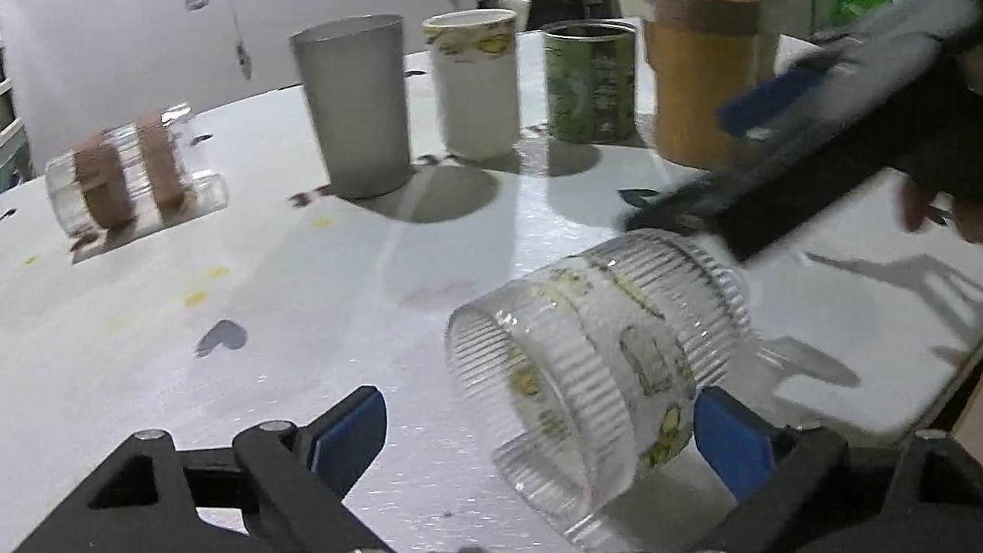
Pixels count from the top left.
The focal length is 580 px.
Prompt: To push the grey tumbler located at [348, 61] away from the tan cup located at [710, 44], which side of the grey tumbler located at [348, 61] does my hand go on, left or right, from the camera's view?
Response: right

Prompt: Scanning the picture right to left like Arabic text, which would you reach first, the tan cup located at [710, 44] or the white mug located at [473, 47]?
Response: the tan cup

Prompt: Assuming the lens faces south, is the green can located at [589, 58] west or east of the grey tumbler located at [348, 61]?
Response: west

